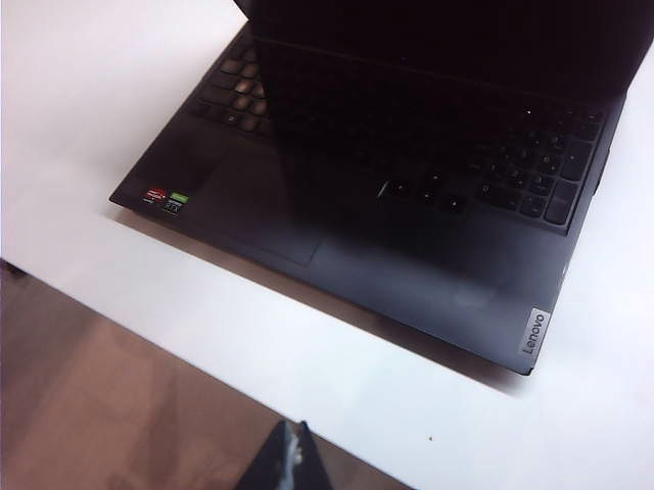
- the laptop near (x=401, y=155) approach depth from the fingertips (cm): 28.6
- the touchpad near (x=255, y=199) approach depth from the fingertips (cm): 27.2
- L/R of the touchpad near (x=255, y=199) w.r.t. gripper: left
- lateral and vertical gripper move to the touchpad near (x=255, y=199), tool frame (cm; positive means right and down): [-5.8, 8.2]
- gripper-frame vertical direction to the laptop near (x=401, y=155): down
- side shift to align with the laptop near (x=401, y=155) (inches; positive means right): 2.2
